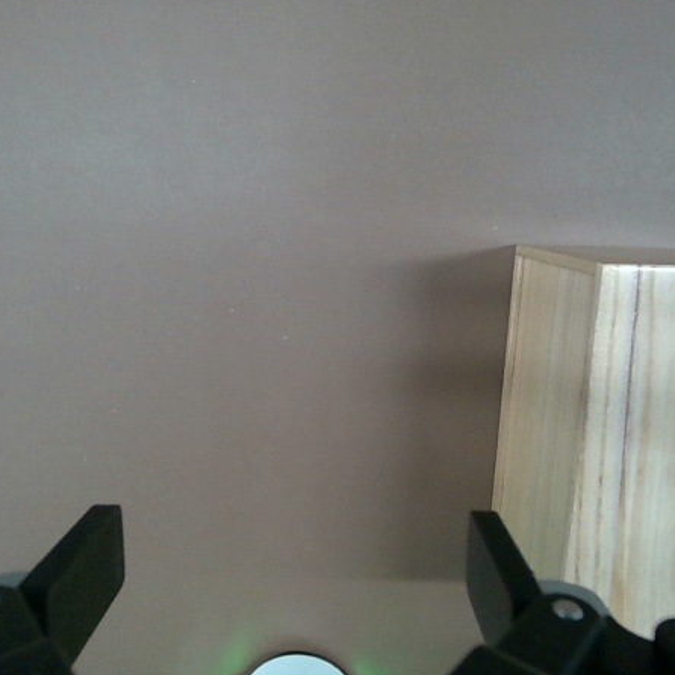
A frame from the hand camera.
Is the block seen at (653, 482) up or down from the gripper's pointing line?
Down.

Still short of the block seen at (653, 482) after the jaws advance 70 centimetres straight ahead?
No.

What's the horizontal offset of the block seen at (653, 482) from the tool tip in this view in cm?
Right 26.4 centimetres.

